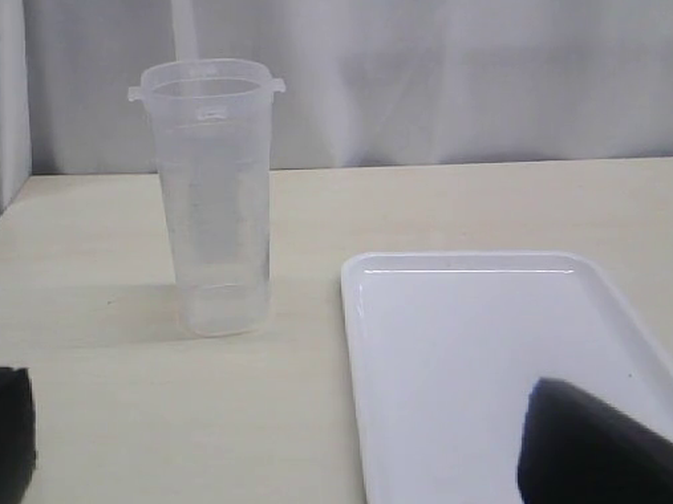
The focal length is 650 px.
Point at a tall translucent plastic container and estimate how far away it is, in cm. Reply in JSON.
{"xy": [210, 106], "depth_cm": 35.3}
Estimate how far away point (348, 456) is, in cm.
35.2
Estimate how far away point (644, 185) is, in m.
0.633
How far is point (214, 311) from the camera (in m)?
0.436
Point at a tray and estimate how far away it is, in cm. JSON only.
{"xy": [454, 332], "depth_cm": 44.1}
